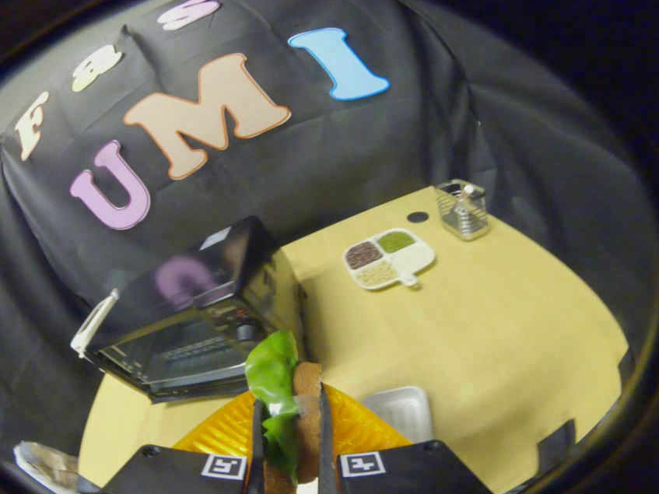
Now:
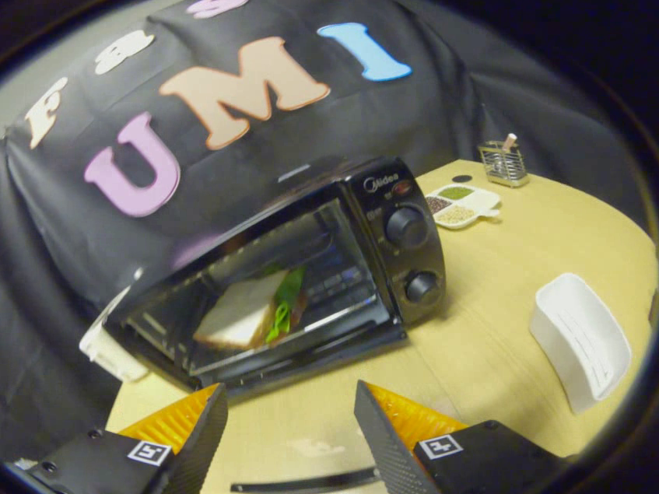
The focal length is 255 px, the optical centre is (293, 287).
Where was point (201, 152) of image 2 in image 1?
[166, 181]
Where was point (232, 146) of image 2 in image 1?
[192, 176]
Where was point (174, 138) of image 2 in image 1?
[141, 164]
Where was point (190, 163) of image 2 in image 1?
[157, 189]
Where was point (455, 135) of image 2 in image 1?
[430, 162]
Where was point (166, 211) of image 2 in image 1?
[142, 228]
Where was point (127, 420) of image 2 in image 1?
[106, 408]
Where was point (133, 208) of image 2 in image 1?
[114, 223]
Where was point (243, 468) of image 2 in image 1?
hidden
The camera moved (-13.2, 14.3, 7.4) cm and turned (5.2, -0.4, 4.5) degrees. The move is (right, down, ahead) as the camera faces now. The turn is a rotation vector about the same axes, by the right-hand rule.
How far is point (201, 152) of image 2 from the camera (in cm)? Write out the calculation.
Same point in image 1: (166, 181)
Lens distortion: too large to triangulate
Estimated depth ≈ 55.2 cm
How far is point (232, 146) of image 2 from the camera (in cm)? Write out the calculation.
Same point in image 1: (192, 176)
Lens distortion: too large to triangulate
Estimated depth ≈ 55.1 cm
